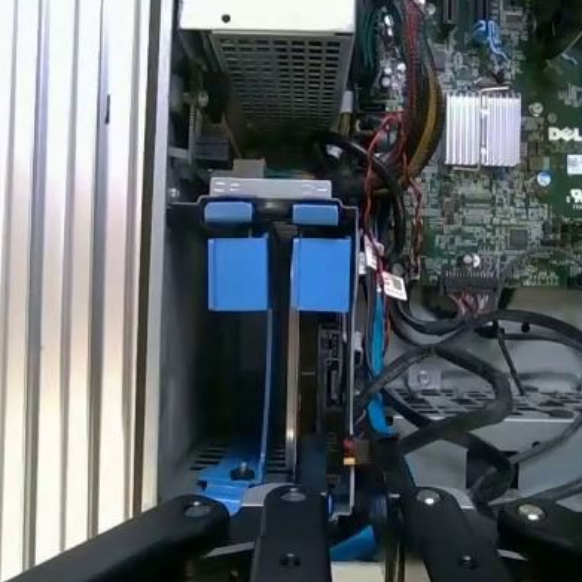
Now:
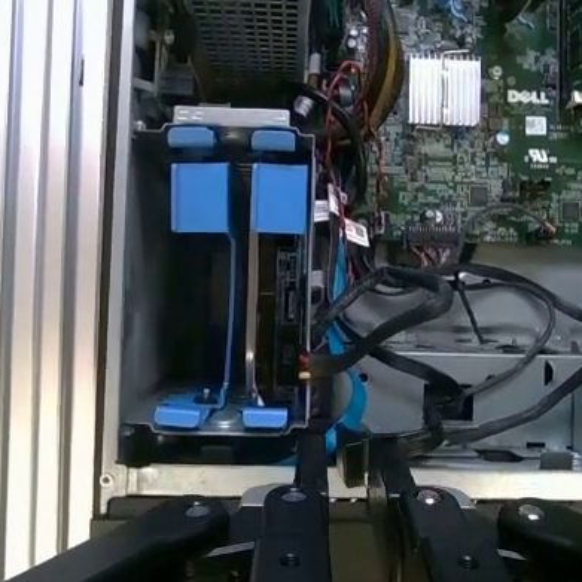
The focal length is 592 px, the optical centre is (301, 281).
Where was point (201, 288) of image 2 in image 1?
[231, 335]
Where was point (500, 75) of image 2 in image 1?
[541, 112]
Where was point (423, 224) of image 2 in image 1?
[460, 268]
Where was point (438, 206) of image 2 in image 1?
[476, 249]
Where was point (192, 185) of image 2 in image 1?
[230, 261]
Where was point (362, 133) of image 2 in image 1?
[400, 182]
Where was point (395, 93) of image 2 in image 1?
[434, 140]
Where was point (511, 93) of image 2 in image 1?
[552, 130]
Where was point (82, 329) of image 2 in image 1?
[110, 375]
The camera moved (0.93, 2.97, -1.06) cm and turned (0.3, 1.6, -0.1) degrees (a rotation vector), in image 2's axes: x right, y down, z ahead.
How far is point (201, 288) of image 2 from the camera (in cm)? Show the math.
Match in image 1: (231, 335)
Lens distortion: small
Without the rotation = (231, 335) rotated by (-0.3, -1.6, 0.1) degrees = (214, 338)
Disparity in y = 338 - 288 = 50 px
Pixels from centre = 338 - 281 = 57 px
Depth = (focal length · move down - pixels from centre · move ahead) / disparity = (592 · 2.97 - 57 · (-1.06)) / 50 = (1758.24 - (-60.42)) / 50 = 1818.66 / 50 = 36.4 cm
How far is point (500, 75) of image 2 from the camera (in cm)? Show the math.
Match in image 1: (541, 112)
Lens distortion: small
Without the rotation = (541, 112) rotated by (-0.3, -1.6, 0.1) degrees = (522, 118)
Disparity in y = 118 - 75 = 43 px
Pixels from centre = 118 - 281 = -163 px
Depth = (focal length · move down - pixels from centre · move ahead) / disparity = (592 · 2.97 - (-163) · (-1.06)) / 43 = (1758.24 - 172.78) / 43 = 1585.46 / 43 = 36.9 cm
